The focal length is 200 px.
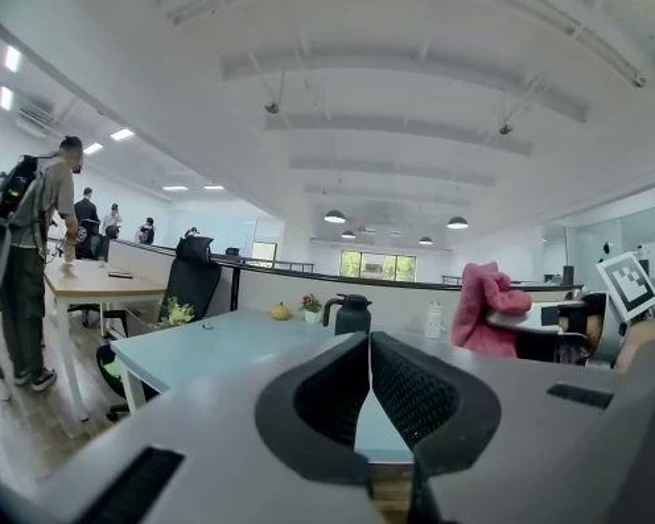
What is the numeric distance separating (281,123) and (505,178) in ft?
16.974

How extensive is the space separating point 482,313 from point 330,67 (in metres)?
2.939

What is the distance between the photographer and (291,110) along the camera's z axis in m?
2.935

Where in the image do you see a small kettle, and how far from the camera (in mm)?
[349, 316], 729 mm

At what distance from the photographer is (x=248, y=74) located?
6.521 ft

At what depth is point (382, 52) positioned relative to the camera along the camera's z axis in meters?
1.556

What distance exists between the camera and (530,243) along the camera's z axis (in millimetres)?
2862

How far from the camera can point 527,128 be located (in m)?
1.847

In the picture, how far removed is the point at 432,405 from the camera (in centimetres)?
6.2

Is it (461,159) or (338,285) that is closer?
(338,285)

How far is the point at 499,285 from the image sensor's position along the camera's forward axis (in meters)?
0.154

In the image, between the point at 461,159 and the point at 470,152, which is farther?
the point at 461,159

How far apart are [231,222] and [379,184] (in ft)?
14.133

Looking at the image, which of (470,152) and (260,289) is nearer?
(260,289)

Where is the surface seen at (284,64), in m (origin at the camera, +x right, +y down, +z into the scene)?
(-0.673, -2.465, 1.848)

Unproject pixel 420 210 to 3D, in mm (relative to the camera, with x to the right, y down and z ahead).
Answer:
(2838, -1562, 5544)

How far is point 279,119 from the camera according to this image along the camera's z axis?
3198mm

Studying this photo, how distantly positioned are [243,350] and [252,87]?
11.087 ft
